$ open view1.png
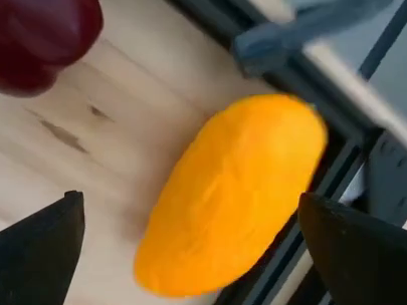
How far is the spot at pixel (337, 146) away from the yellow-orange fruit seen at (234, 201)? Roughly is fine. About 94mm
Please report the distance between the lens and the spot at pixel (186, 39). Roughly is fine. About 169mm
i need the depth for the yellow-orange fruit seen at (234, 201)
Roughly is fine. About 145mm
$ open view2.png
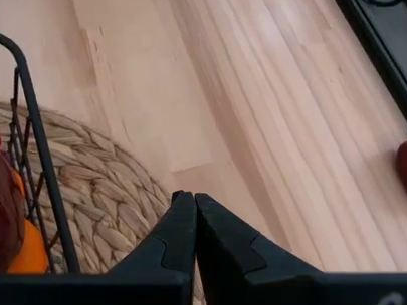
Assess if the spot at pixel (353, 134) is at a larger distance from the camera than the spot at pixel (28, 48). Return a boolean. True
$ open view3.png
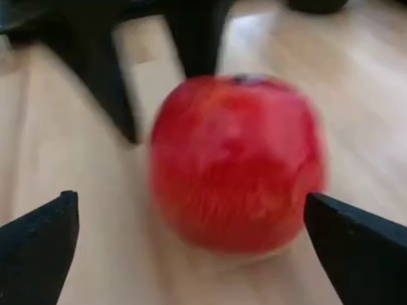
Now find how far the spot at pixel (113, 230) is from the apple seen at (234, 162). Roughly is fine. About 92mm
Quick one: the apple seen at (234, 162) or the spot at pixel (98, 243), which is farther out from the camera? The spot at pixel (98, 243)
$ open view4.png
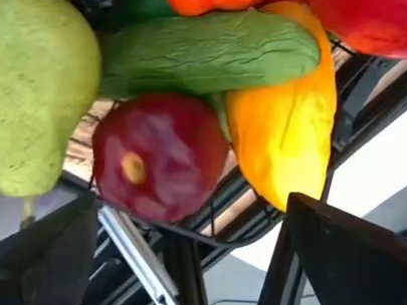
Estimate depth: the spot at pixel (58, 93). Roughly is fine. About 129mm
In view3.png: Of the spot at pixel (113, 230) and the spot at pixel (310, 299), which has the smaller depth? The spot at pixel (310, 299)
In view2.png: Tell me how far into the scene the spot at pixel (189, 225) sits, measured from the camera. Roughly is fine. About 79mm
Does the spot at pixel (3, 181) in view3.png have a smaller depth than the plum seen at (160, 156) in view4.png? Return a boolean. False
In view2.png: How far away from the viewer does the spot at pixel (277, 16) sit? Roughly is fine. About 454mm
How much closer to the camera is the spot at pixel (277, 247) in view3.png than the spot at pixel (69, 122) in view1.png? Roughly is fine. 23mm
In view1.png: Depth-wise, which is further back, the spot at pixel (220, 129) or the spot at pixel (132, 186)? The spot at pixel (132, 186)
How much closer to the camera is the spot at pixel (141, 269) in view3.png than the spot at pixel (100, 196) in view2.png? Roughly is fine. 105mm
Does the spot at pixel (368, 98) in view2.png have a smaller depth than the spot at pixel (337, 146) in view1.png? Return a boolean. False
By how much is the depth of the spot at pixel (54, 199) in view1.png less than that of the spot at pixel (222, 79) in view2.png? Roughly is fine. 217mm
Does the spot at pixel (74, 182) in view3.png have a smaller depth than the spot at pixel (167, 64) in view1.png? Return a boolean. False
